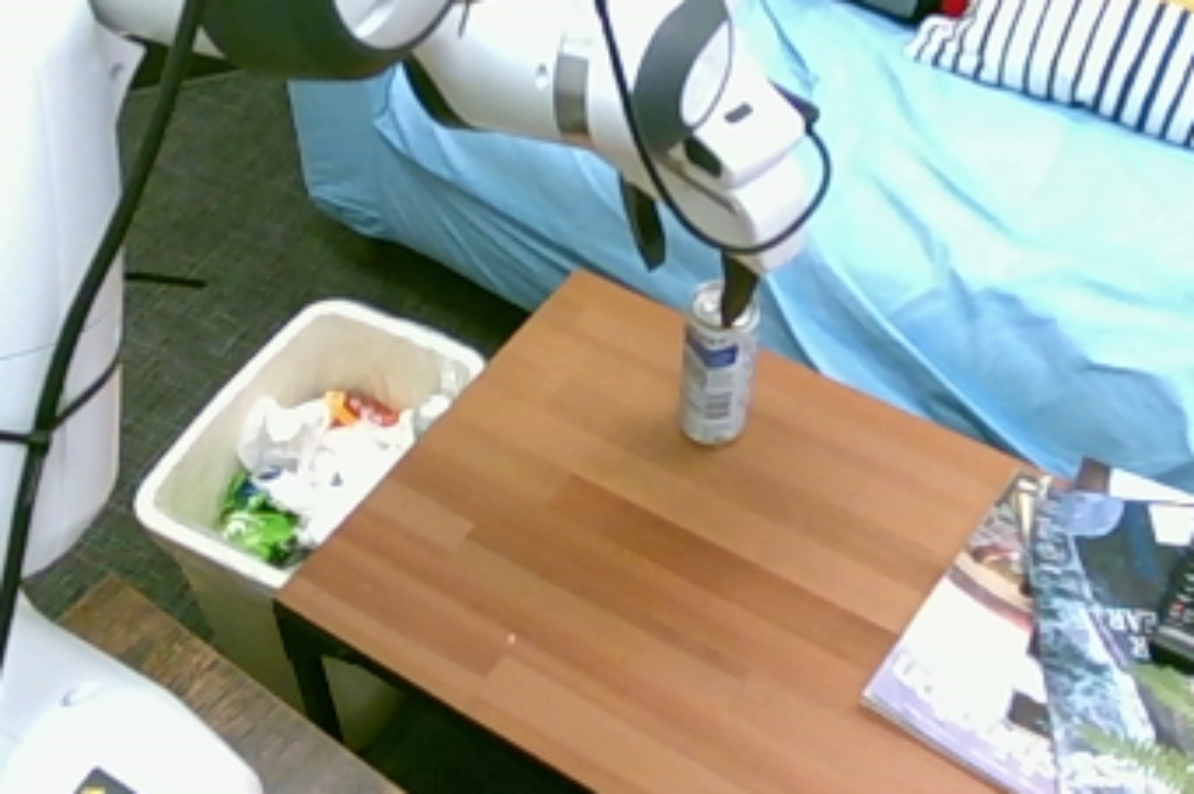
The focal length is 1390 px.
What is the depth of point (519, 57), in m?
0.778
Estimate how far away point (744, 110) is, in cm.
87.1
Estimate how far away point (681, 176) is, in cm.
94.1
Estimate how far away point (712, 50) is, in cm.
78.2
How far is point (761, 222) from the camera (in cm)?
88.2
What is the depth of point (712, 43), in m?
0.779
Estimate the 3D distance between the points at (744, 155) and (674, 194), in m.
0.111
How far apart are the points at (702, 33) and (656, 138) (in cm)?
6.2
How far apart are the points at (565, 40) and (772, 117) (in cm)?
16.8
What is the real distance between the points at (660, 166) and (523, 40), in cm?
20.8
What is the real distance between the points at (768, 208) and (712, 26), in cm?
14.8
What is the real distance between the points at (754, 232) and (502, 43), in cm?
21.5
